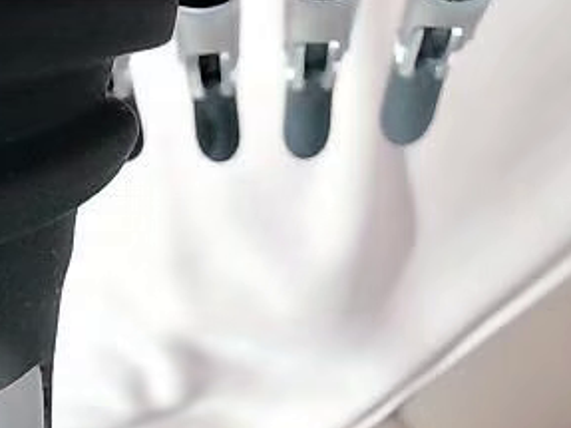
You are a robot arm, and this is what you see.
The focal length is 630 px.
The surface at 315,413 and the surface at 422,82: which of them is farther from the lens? The surface at 315,413
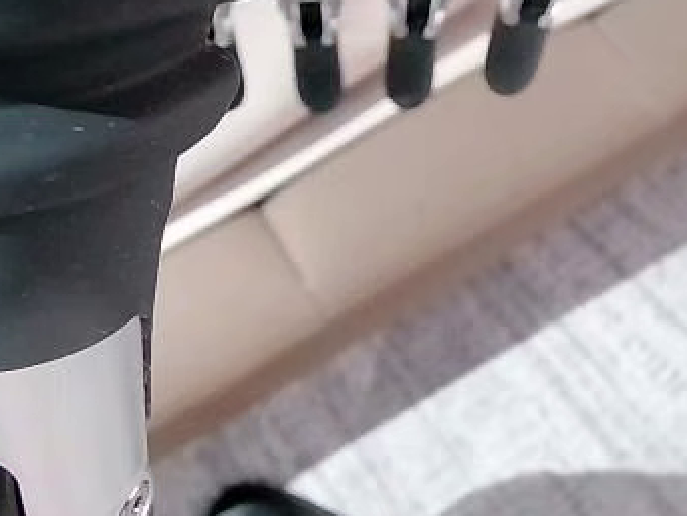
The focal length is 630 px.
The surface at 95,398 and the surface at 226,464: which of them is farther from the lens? The surface at 226,464
